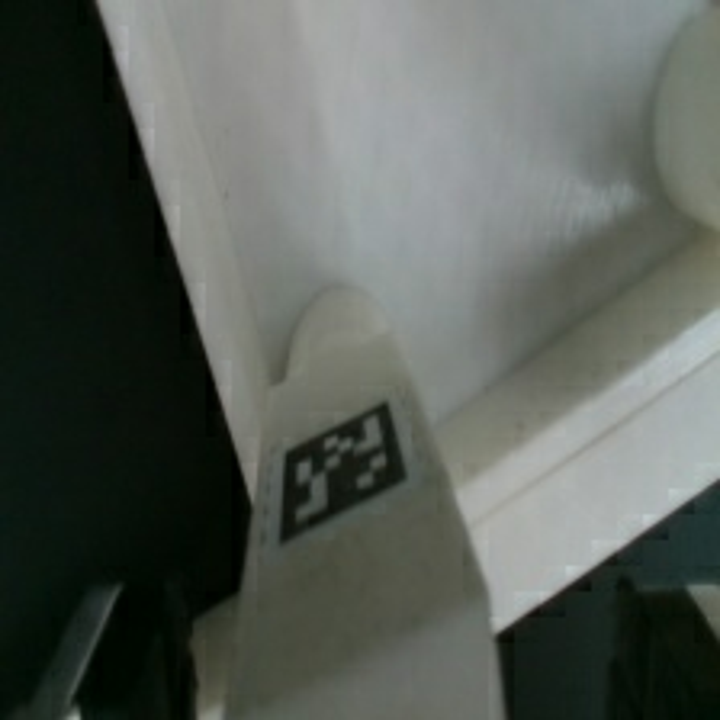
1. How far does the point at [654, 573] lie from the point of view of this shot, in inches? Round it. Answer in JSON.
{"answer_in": 7}
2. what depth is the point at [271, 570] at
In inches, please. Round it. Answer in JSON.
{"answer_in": 3}
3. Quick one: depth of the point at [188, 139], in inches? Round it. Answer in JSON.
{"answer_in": 5}
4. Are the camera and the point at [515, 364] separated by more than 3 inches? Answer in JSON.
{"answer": true}
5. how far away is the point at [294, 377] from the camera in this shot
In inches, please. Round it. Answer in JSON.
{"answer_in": 5}
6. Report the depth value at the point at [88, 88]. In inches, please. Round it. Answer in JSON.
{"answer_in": 5}
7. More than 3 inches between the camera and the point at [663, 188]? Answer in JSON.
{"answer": true}
